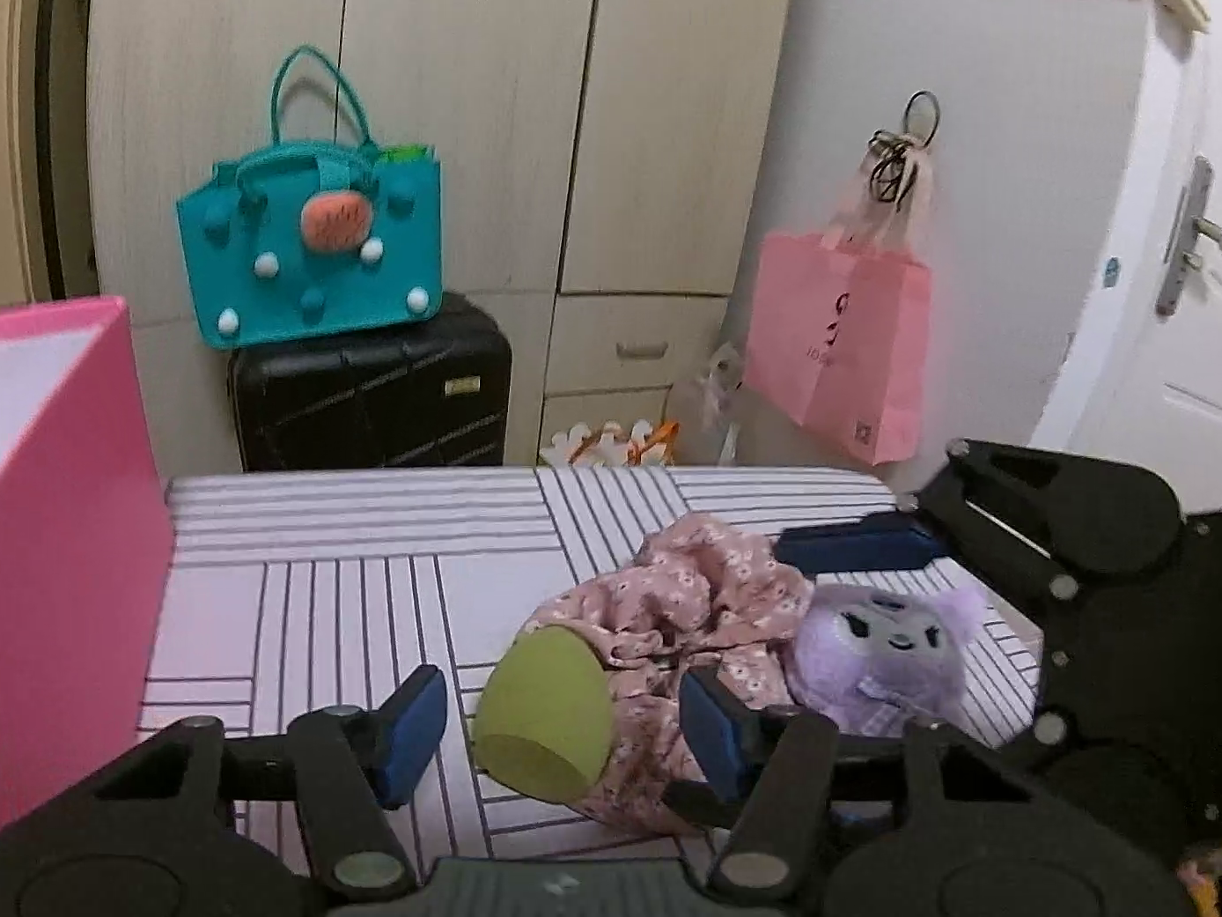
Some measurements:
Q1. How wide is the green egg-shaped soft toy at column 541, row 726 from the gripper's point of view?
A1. Best guess: 3.9 centimetres.

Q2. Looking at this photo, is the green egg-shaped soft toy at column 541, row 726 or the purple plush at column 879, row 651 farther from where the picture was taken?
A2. It's the purple plush.

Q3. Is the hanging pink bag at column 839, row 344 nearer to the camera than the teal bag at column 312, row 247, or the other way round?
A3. The teal bag is the nearer one.

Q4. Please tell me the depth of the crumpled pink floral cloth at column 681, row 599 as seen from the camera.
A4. 20.4 centimetres.

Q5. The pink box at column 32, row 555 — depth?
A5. Approximately 11.5 centimetres.

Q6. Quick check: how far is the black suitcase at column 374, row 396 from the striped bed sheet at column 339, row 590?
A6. I get 53.7 centimetres.

